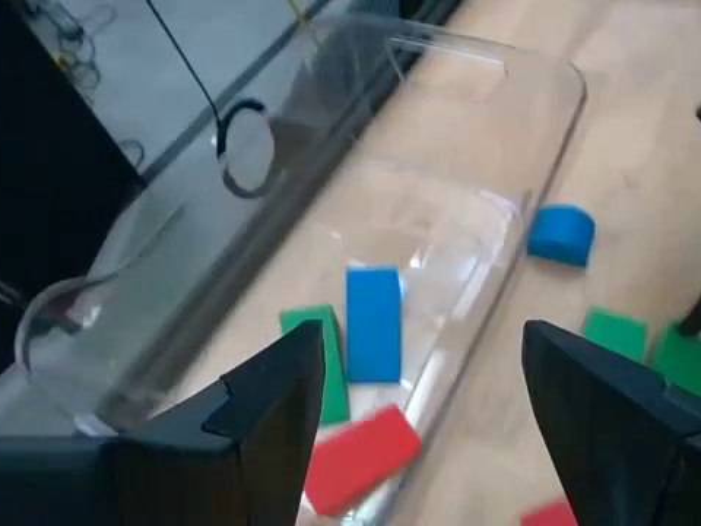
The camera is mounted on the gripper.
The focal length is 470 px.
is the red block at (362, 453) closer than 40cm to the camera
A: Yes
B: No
A
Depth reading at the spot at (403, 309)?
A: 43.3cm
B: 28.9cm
B
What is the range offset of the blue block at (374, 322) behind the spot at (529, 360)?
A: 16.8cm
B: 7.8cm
A
